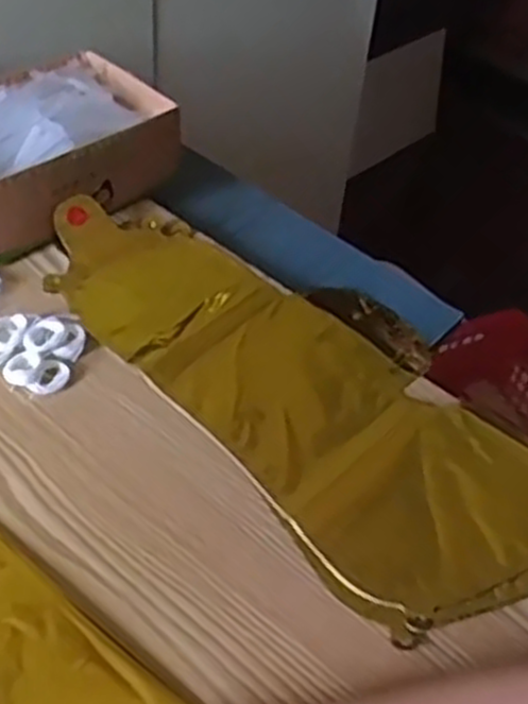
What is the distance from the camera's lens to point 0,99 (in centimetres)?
67.4

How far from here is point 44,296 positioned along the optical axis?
625mm

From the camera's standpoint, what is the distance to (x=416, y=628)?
467 mm

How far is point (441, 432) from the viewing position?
0.555m

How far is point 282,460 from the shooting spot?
53.8 cm

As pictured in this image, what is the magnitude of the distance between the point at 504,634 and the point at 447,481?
93 mm

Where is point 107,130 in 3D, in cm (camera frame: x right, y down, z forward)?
(-12.3, -17.6, 66.8)

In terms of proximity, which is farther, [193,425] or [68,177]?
[68,177]

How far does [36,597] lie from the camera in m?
0.464

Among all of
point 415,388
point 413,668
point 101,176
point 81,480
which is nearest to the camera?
point 413,668

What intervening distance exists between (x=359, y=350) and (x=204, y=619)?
226 millimetres

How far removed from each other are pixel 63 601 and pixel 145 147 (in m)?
0.376

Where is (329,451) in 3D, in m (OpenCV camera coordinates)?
(0.042, 0.062, 0.539)

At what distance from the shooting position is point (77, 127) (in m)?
0.656

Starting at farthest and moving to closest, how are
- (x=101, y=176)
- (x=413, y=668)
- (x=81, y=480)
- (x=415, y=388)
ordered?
1. (x=101, y=176)
2. (x=415, y=388)
3. (x=81, y=480)
4. (x=413, y=668)

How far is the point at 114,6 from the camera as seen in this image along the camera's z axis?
1.015m

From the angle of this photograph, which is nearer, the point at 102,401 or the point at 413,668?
the point at 413,668

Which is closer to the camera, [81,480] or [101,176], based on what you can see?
[81,480]

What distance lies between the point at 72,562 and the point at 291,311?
24.1cm

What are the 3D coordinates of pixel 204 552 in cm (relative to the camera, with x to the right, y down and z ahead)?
(-3.3, 11.3, 49.5)

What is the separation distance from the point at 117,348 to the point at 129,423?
0.067 metres

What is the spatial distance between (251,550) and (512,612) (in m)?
0.151

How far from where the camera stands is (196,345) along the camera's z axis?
0.598 meters
